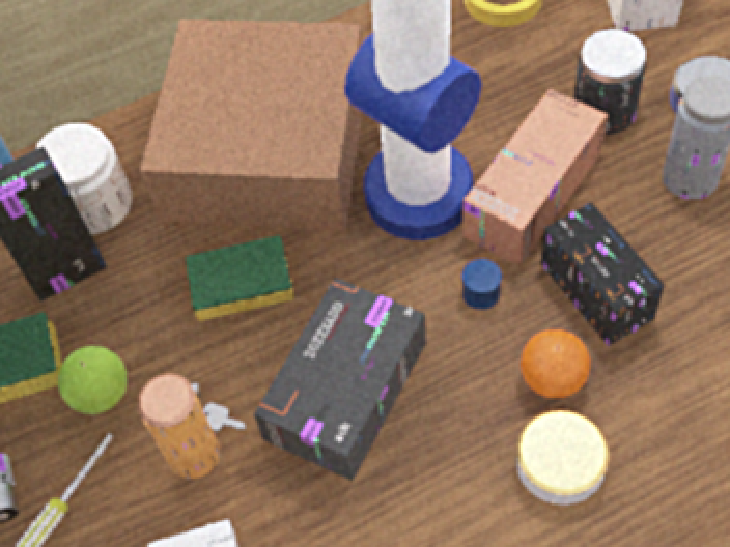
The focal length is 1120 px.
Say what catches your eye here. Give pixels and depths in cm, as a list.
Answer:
- jar [610,77]: 121.1 cm

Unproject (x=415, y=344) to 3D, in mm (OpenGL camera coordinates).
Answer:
(51, -72, -1130)

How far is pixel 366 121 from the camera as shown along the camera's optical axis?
1333mm

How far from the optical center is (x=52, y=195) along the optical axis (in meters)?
1.118

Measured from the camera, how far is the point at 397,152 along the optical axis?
115.0cm

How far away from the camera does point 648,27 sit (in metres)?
1.373

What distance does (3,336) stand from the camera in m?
1.172

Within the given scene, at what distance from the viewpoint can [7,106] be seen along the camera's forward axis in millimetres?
1725

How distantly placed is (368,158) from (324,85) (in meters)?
0.110

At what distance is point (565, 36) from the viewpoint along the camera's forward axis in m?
1.379

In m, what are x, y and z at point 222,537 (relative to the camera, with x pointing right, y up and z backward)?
(-0.133, -0.248, -1.047)

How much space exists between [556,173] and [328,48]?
0.298m

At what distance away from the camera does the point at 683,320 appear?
1.162m
